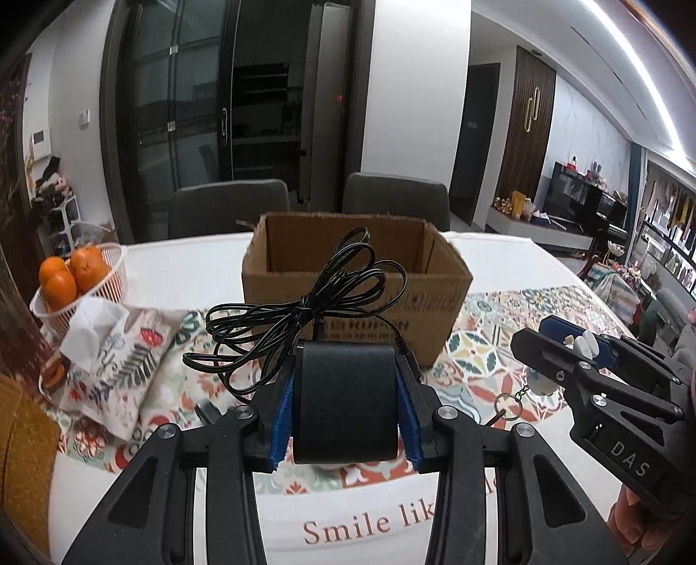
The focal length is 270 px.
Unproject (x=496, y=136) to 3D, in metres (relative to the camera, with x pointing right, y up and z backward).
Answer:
(1.619, 1.708, -2.152)

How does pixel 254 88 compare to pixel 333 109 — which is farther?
pixel 254 88

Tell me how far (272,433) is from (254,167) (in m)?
3.44

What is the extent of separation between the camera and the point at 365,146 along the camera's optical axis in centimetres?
127.3

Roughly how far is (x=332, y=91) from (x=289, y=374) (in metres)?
1.66

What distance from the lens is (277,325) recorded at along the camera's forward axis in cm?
12.3

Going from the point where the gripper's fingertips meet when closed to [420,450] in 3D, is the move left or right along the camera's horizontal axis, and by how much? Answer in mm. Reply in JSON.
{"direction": "right", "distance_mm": 23}

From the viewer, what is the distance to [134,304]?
0.39 m

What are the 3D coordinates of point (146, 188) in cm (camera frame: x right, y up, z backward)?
(-123.2, 66.7, -122.6)

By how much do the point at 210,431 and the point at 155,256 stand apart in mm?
644

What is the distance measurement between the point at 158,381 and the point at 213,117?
1434mm

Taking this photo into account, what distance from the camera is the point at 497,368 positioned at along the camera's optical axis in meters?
0.34

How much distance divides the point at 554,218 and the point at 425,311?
345.3cm

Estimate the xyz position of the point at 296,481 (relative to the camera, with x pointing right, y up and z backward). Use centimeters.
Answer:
(-4.8, -18.3, -21.4)

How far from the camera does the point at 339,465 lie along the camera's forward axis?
23.2cm

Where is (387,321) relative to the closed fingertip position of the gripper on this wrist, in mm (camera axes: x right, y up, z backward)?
(42, 9, -126)

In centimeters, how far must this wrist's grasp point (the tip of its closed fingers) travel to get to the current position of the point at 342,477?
17.3

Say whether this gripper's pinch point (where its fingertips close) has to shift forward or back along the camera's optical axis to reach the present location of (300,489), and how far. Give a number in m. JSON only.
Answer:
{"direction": "forward", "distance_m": 0.078}

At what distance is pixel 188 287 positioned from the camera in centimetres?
44.4

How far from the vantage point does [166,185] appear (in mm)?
1261

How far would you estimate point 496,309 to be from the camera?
1.503ft

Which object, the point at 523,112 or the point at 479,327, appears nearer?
the point at 479,327

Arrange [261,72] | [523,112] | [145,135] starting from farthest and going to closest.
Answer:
1. [261,72]
2. [523,112]
3. [145,135]

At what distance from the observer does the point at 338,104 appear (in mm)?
1278

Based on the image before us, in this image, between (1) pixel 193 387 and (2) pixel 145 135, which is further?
(2) pixel 145 135

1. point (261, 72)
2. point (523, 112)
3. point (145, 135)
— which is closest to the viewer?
point (145, 135)

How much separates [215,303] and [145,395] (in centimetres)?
20.0
